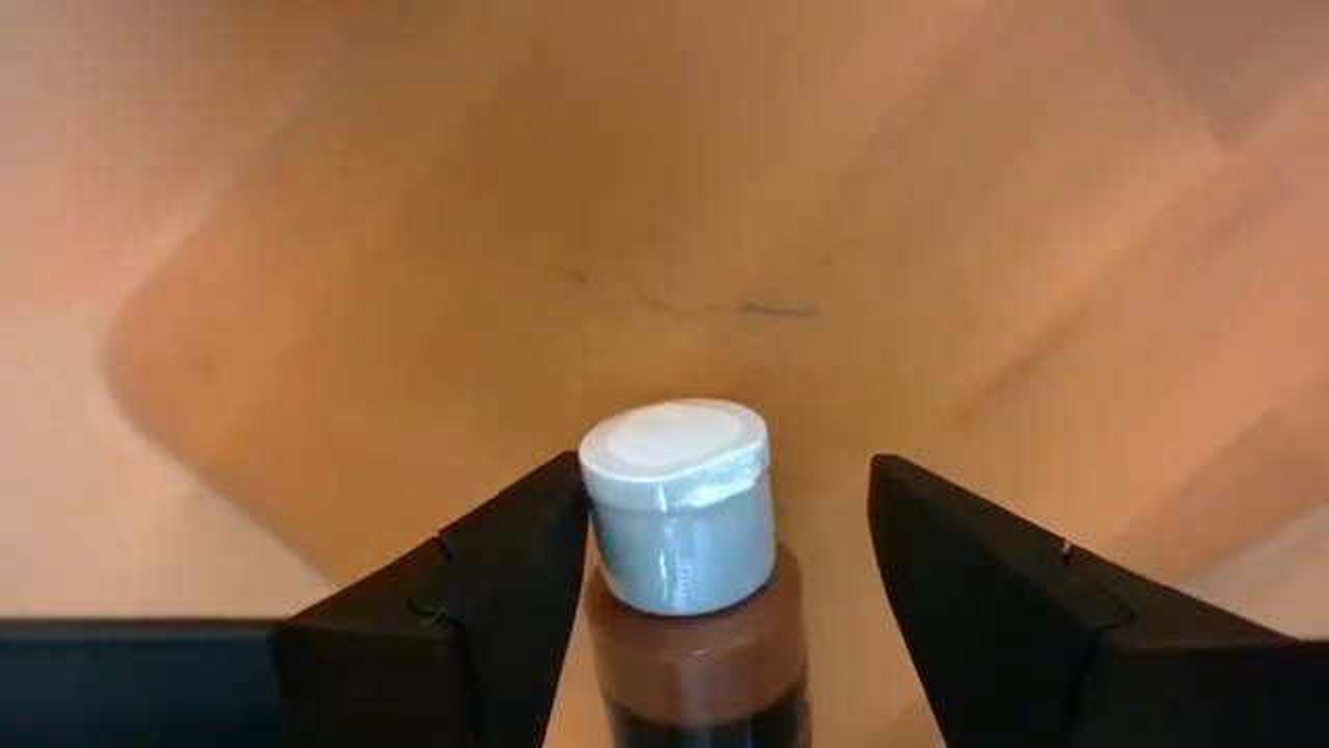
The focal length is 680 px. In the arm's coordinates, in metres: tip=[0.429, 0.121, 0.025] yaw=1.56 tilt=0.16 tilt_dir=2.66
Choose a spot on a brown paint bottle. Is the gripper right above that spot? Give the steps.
Brown paint bottle: pixel (686, 626)
Going straight down, the gripper lands at: (730, 497)
Gap right in the image: about -0.009 m
Gap up in the image: about -0.012 m
Image right, in the arm's axes = (cos(yaw), sin(yaw)) = (cos(1.56), sin(1.56)) = (0.011, 1.000)
Image up, in the arm's axes = (-sin(yaw), cos(yaw)) = (-1.000, 0.011)
Move = gap right * image right + gap up * image up = -0.009 * (0.011, 1.000) + (-0.012) * (-1.000, 0.011) = (0.012, -0.009) m
Target = tip + move = (0.429, 0.121) + (0.012, -0.009) = (0.441, 0.112) m
Length of the move = sqrt(0.012^2 + (-0.009)^2) = 0.015 m
Lined up (within 0.02 m)? 0.015 < 0.02, so yes
